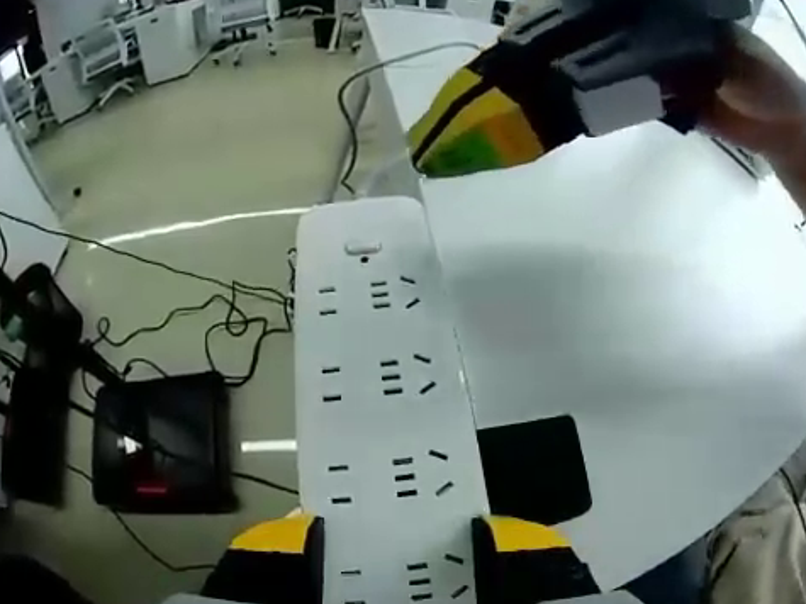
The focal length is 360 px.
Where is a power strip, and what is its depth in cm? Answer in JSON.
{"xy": [386, 406], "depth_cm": 14.3}
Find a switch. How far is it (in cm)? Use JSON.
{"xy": [365, 250], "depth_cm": 17.8}
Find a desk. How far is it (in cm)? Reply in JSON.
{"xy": [640, 304], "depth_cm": 20.8}
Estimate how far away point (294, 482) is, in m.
0.835
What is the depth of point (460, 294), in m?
0.189
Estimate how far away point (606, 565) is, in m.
0.131
